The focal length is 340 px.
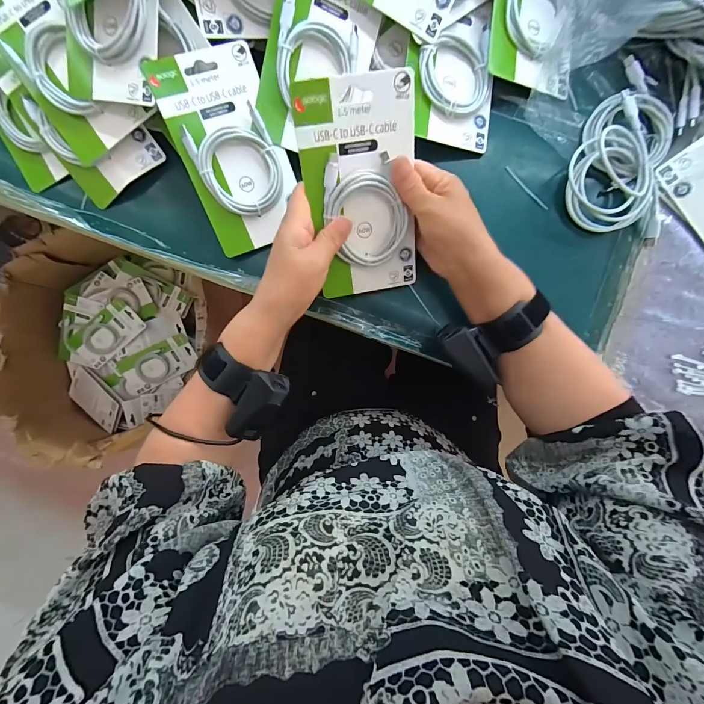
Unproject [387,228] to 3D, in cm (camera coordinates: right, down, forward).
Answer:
(3.5, -12.1, 33.0)

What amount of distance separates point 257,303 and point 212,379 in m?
0.080

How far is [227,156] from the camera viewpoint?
0.351m

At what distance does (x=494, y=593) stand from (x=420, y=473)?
0.377 feet

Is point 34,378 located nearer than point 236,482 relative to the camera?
No

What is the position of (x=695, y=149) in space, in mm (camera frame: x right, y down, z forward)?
(344, -203, 339)

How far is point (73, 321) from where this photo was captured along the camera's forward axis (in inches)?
35.20

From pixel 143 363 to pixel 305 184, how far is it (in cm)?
80.2

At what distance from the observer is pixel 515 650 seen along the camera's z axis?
0.164m

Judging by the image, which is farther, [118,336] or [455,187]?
[118,336]

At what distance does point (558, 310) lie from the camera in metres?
0.381

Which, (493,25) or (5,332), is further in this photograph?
(5,332)

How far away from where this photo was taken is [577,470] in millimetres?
288

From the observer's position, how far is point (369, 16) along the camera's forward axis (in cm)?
33.8

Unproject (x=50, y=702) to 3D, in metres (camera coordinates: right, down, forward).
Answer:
(-0.146, 0.169, 0.164)

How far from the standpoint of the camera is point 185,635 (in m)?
0.185

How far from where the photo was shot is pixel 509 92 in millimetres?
370

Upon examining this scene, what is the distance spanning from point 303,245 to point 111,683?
294 millimetres

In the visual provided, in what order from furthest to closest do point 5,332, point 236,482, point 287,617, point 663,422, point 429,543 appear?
point 5,332 → point 236,482 → point 663,422 → point 429,543 → point 287,617

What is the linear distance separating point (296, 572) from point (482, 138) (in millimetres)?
437

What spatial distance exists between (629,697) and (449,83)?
0.478 metres

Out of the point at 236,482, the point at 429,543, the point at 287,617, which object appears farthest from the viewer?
the point at 236,482

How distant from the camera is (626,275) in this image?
36.6 centimetres
